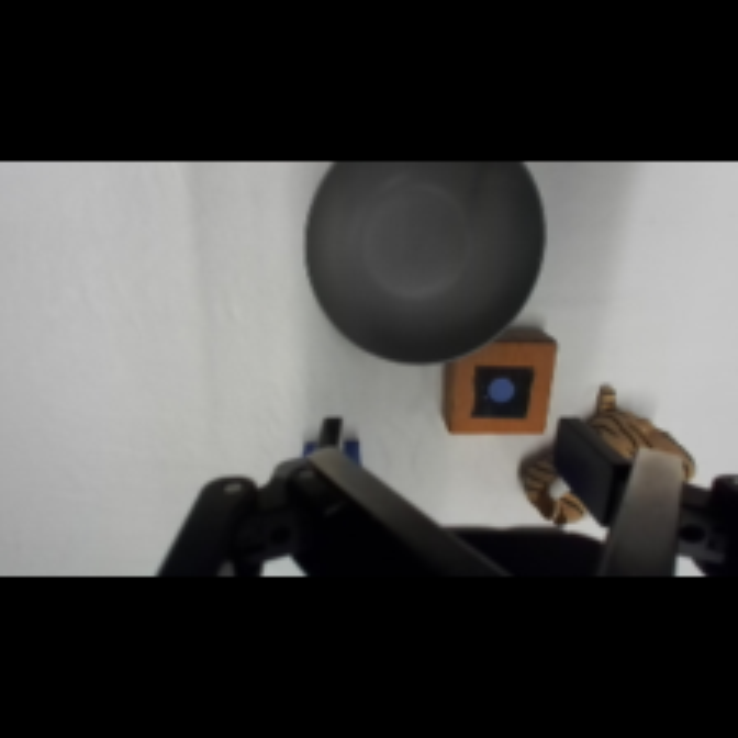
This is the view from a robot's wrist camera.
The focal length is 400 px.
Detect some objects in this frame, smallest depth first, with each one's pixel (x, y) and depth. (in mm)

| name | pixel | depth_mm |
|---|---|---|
| orange wooden box | [522, 347] | 345 |
| dark gray bowl | [410, 261] | 358 |
| small blue object | [502, 390] | 358 |
| striped tiger plush toy | [624, 433] | 363 |
| small blue object | [354, 453] | 404 |

